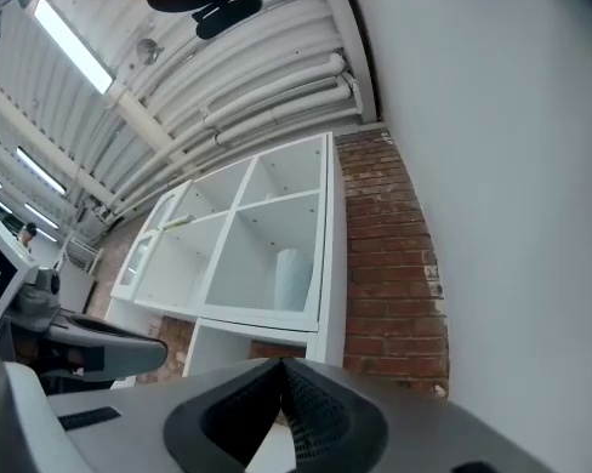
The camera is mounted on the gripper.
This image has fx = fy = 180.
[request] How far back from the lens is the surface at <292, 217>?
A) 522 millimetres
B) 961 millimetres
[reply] A)
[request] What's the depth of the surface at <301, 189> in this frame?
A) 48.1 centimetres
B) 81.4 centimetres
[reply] B)
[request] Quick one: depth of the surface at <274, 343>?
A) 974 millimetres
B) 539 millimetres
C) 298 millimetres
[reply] B)
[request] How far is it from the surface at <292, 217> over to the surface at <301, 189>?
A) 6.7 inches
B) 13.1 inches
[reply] B)
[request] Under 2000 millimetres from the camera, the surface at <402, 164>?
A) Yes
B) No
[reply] A)
